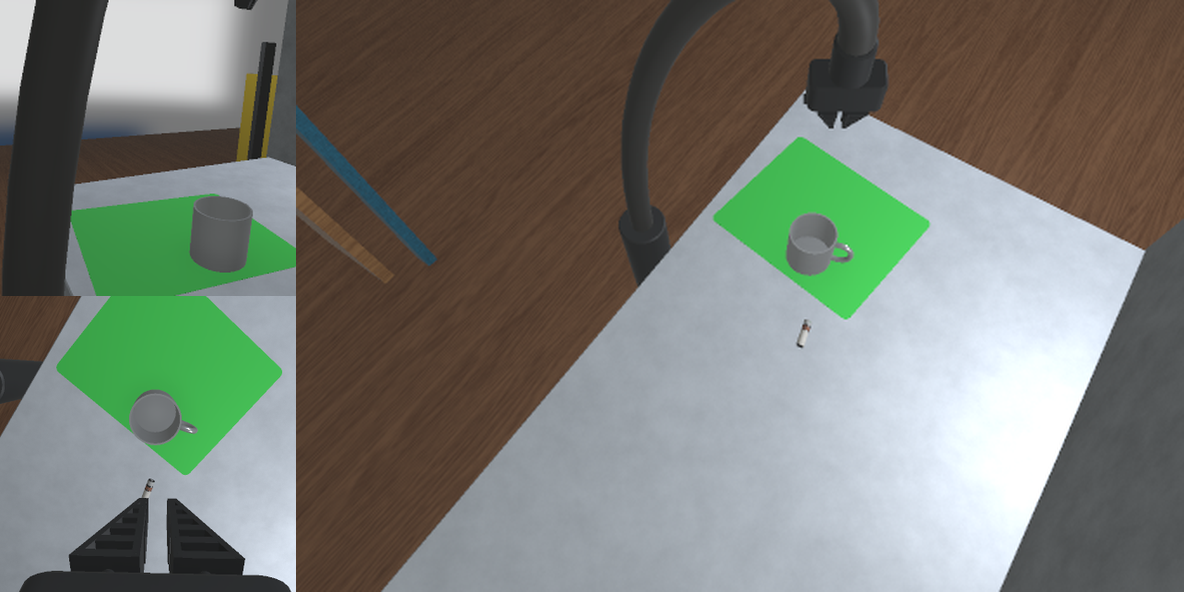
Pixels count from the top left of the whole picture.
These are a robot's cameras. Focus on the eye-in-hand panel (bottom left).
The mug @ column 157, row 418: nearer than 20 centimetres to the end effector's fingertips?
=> no
